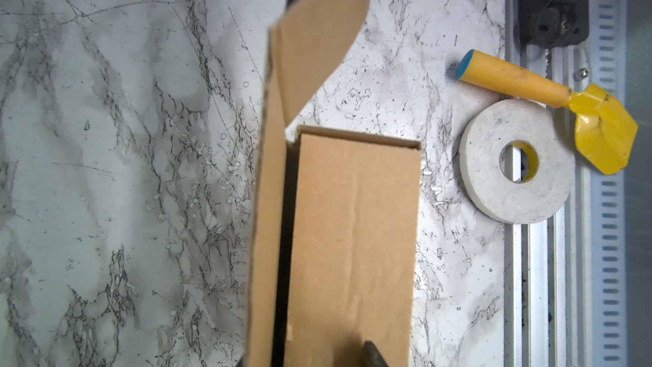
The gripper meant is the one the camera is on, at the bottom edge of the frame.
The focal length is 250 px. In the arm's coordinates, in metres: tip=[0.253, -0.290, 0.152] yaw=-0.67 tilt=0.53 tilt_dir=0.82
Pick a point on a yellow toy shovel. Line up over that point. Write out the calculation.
Yellow toy shovel: at (596, 138)
Spot straight below the gripper: (307, 359)
Offset right in the image ≈ 0.290 m
Offset up in the image ≈ 0.129 m
Image right, in the arm's axes = (cos(yaw), sin(yaw)) = (cos(-0.67), sin(-0.67)) = (0.784, -0.621)
Image up, in the arm's axes = (-sin(yaw), cos(yaw)) = (0.621, 0.784)
Move = offset right × image right + offset up × image up = 0.290 × (0.784, -0.621) + 0.129 × (0.621, 0.784) = (0.307, -0.079) m
New position = tip + move = (0.253, -0.290) + (0.307, -0.079) = (0.560, -0.369) m
Distance to move = √(0.307² + (-0.079)²) = 0.317 m
Lined up before the move (within 0.02 m)? 0.317 ≥ 0.02, so no
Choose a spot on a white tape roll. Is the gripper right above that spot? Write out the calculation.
White tape roll: at (516, 161)
Spot straight below the gripper: (307, 359)
Offset right in the image ≈ 0.229 m
Offset up in the image ≈ 0.114 m
Image right, in the arm's axes = (cos(yaw), sin(yaw)) = (cos(-0.67), sin(-0.67)) = (0.784, -0.621)
Image up, in the arm's axes = (-sin(yaw), cos(yaw)) = (0.621, 0.784)
Move = offset right × image right + offset up × image up = 0.229 × (0.784, -0.621) + 0.114 × (0.621, 0.784) = (0.250, -0.053) m
New position = tip + move = (0.253, -0.290) + (0.250, -0.053) = (0.503, -0.343) m
Distance to move = √(0.250² + (-0.053)²) = 0.256 m
Lined up (within 0.02 m)? 0.256 ≥ 0.02, so no
